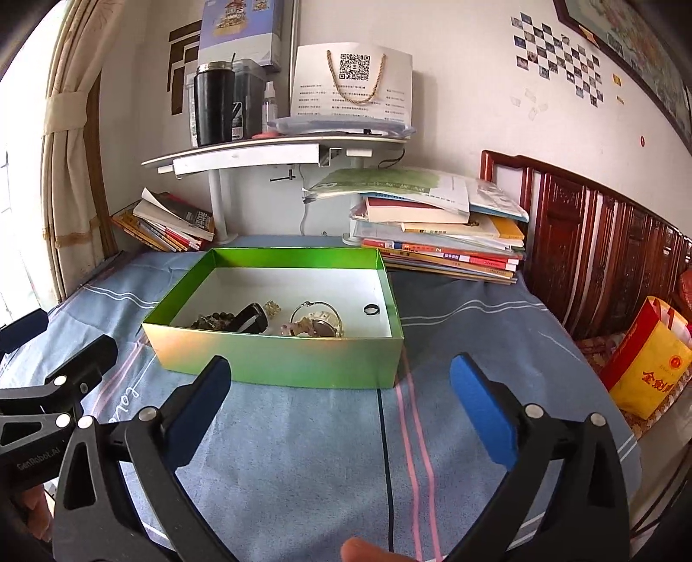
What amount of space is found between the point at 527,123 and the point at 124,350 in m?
1.014

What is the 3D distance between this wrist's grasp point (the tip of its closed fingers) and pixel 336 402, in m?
0.148

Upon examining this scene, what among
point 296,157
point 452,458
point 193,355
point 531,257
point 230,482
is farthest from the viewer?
point 531,257

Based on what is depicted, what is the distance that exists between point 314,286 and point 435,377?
234 millimetres

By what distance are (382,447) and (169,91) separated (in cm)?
91.5

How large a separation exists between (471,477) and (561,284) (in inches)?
32.25

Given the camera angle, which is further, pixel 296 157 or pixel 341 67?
pixel 341 67

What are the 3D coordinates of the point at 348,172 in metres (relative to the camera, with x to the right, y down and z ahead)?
(0.012, -0.210, 0.488)

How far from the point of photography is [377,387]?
0.851 ft

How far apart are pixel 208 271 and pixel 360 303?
24.9 centimetres

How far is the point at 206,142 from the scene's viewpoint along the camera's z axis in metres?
0.370

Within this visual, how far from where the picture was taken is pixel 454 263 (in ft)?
1.496

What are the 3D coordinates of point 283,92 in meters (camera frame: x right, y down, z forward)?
(-0.137, -0.445, 0.504)

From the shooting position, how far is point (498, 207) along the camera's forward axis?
1.179 ft

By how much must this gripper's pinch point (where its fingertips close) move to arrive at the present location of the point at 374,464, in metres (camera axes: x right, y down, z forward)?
(0.026, 0.121, 0.059)

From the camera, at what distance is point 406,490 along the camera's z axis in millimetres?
163

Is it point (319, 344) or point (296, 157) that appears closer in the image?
point (319, 344)

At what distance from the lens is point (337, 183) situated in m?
0.426

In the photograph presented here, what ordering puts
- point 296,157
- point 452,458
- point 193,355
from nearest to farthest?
point 452,458, point 193,355, point 296,157

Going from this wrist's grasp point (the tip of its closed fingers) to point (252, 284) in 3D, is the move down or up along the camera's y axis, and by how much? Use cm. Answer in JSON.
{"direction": "up", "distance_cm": 3.0}

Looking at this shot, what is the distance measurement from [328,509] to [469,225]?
0.444 meters

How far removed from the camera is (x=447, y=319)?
0.356m

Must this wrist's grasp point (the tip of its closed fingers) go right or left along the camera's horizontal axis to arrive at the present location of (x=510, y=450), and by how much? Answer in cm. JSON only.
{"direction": "right", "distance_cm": 4.9}

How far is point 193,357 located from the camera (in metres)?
0.246

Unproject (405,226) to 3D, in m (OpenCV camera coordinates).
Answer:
(0.100, -0.086, 0.410)

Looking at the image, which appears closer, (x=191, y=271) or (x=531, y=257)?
(x=191, y=271)

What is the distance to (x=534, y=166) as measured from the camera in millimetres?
546
